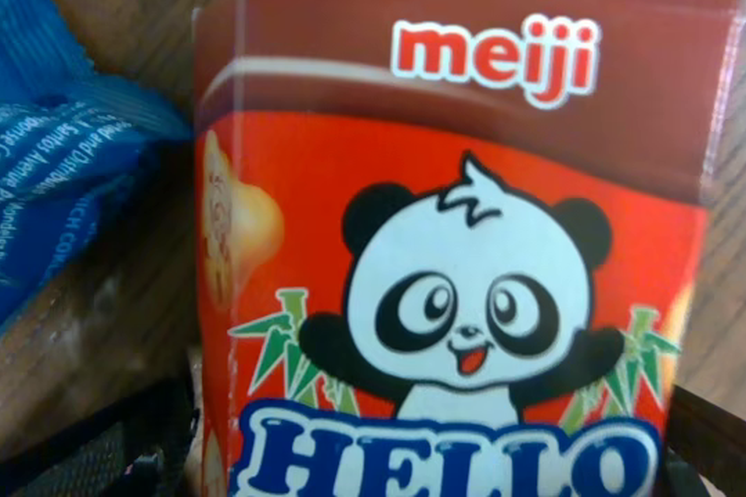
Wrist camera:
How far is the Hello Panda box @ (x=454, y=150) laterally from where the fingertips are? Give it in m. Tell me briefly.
Probably 0.007 metres right.

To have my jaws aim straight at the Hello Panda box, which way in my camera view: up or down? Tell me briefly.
Looks like up.

